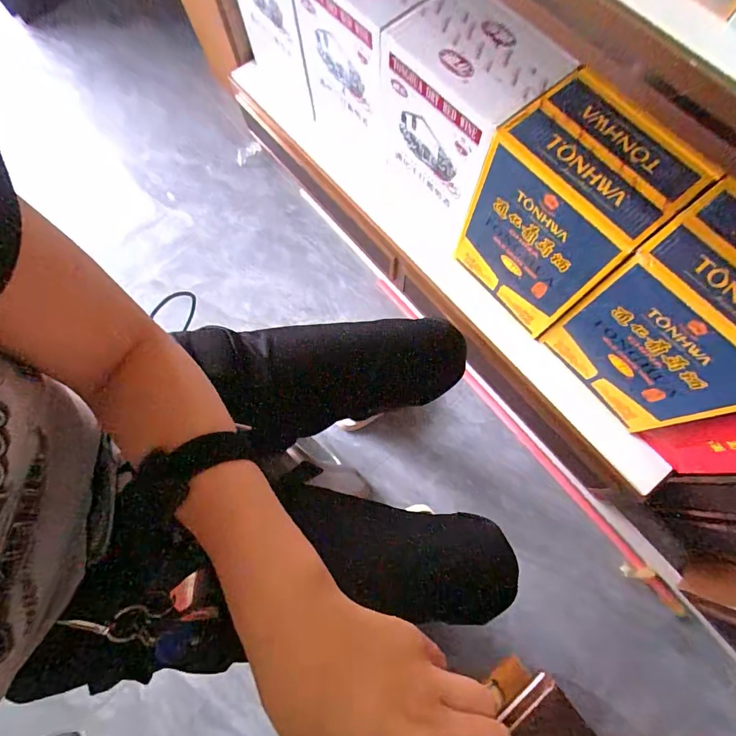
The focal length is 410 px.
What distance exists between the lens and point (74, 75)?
123.6 cm

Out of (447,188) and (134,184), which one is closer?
(447,188)

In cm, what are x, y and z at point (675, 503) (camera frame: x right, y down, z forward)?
(58.2, 25.6, 78.5)

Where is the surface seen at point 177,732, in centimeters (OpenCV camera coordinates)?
(-37.7, 72.2, 82.6)

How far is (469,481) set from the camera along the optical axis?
0.914m

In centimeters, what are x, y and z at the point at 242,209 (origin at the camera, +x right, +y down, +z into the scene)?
(-30.3, -38.2, 99.9)

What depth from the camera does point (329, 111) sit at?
33.78 inches

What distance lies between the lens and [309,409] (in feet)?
1.788

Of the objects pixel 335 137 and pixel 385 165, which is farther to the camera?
pixel 335 137

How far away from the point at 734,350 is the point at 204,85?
1.244 metres

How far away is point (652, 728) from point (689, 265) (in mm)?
952

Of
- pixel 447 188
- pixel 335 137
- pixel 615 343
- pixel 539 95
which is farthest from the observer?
pixel 335 137

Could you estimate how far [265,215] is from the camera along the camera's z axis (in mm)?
1015

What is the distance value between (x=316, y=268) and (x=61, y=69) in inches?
39.75

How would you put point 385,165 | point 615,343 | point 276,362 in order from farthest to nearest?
point 385,165 → point 615,343 → point 276,362

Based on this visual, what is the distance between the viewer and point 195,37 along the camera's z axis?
40.00 inches

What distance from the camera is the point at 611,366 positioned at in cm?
69.5

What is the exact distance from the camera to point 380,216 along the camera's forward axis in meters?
0.995

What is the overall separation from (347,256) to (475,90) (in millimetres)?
537

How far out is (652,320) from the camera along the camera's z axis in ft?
1.834

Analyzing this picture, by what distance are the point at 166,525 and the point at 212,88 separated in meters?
1.140

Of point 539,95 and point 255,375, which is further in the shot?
point 539,95

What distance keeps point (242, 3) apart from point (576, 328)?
912 millimetres
